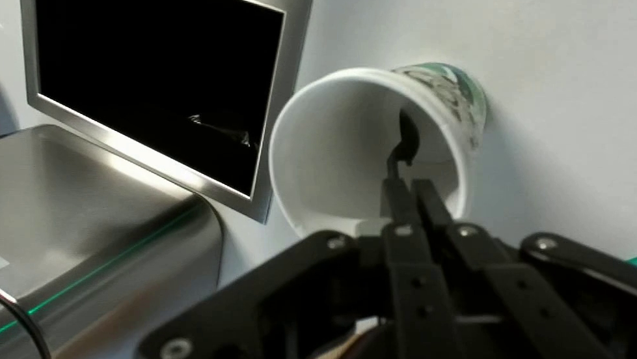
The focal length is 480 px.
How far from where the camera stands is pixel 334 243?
4.72 inches

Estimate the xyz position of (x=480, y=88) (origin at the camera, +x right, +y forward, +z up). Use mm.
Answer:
(96, 280, 54)

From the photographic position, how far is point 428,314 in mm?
90

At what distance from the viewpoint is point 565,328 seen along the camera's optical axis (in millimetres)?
85

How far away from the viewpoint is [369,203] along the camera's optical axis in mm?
266

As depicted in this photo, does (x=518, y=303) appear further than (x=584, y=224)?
No

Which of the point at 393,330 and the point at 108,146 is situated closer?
the point at 393,330

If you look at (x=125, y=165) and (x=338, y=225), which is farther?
(x=125, y=165)

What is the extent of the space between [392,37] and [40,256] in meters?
0.273

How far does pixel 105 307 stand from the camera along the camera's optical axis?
0.322m

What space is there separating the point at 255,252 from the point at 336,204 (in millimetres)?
193

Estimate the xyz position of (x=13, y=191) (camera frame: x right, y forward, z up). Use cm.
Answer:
(-23.9, 37.6, -0.9)

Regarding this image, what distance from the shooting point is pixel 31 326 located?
0.924 feet

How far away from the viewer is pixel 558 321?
0.287ft

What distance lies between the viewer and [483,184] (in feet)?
0.997

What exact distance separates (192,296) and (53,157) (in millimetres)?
179

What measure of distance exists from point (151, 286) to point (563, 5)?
324mm
